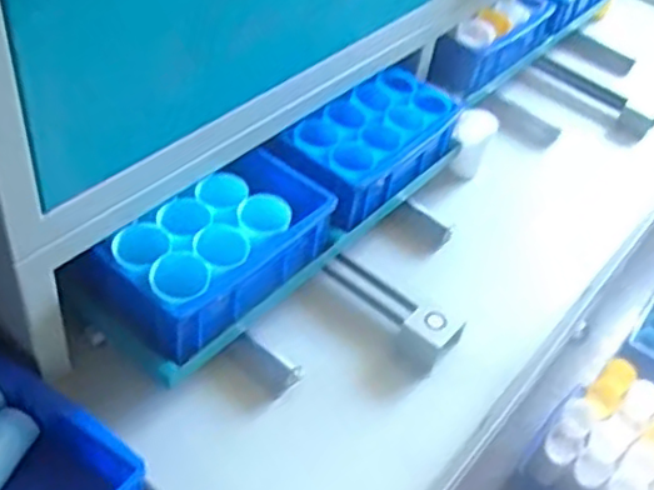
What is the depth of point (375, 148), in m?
1.07
